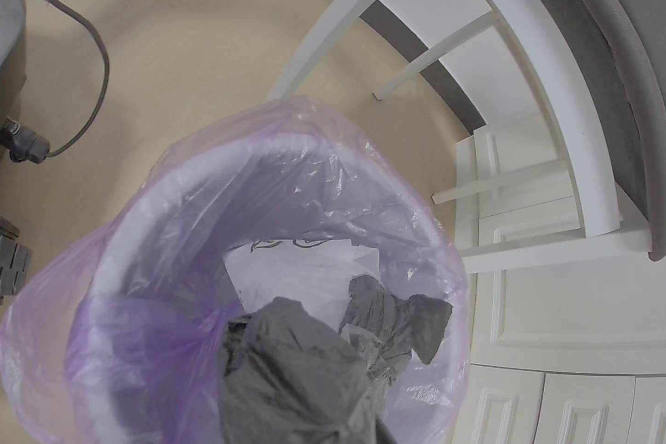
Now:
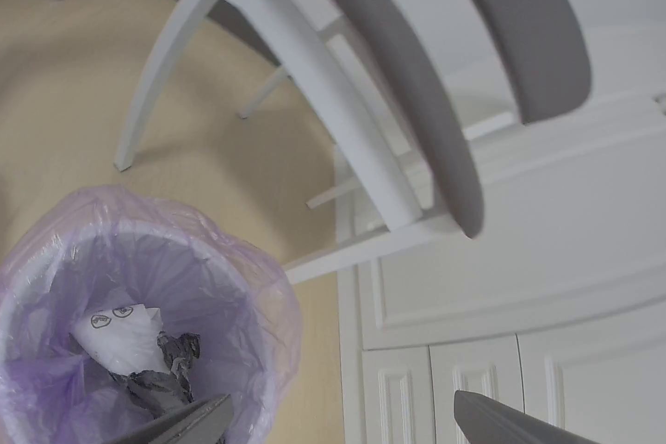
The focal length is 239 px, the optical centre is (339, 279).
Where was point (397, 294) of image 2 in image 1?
[519, 310]
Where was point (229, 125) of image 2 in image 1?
[367, 103]
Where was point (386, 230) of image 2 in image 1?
[580, 235]
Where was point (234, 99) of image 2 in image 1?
[371, 80]
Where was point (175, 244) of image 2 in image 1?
[388, 188]
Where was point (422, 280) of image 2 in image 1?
[550, 300]
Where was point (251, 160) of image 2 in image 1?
[386, 143]
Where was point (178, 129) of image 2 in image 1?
[320, 96]
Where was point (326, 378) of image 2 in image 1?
hidden
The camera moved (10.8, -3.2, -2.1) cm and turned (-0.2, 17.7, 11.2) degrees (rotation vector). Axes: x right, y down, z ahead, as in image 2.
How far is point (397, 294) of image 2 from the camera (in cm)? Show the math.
Match in image 1: (519, 310)
Lens distortion: too large to triangulate
Depth by eye ≈ 57.9 cm
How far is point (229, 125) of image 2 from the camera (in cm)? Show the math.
Match in image 1: (367, 103)
Lens distortion: too large to triangulate
Depth by eye ≈ 51.3 cm
